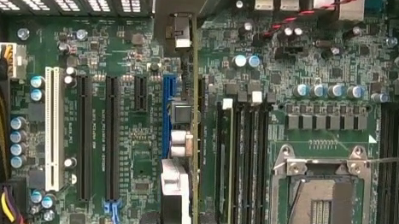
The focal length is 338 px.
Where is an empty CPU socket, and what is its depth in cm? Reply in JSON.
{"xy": [321, 204], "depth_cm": 25.2}
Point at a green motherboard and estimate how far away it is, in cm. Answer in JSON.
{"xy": [126, 192], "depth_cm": 24.8}
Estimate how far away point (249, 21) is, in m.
0.245
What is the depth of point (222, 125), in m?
0.236
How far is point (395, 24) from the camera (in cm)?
24.9
